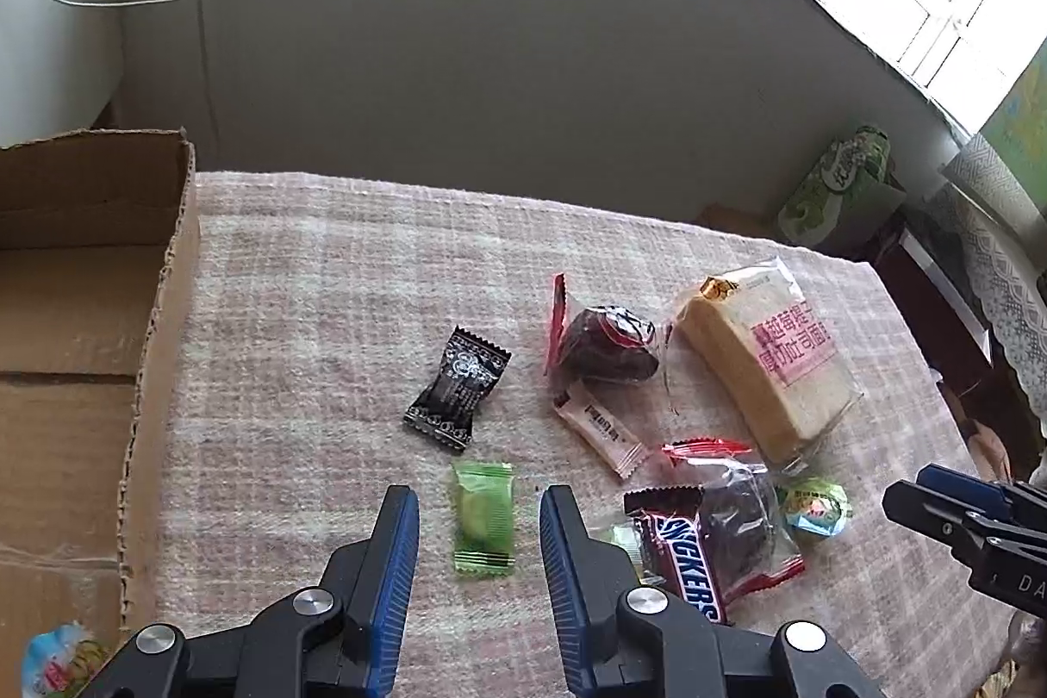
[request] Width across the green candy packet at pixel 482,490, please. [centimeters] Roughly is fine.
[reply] 2
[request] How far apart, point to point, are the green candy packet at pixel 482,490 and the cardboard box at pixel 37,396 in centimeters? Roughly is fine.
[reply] 19
